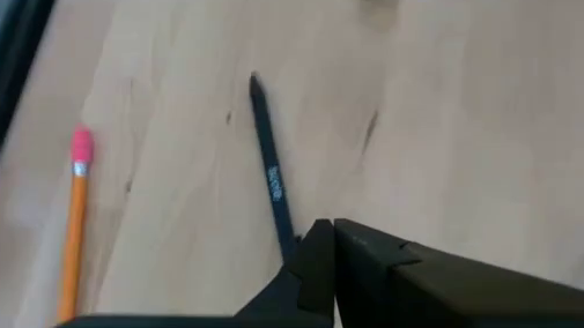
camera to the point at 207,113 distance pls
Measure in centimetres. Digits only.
23.9

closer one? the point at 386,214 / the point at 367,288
point at 367,288

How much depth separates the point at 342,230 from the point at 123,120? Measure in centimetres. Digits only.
15.0

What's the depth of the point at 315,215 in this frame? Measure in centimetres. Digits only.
22.2

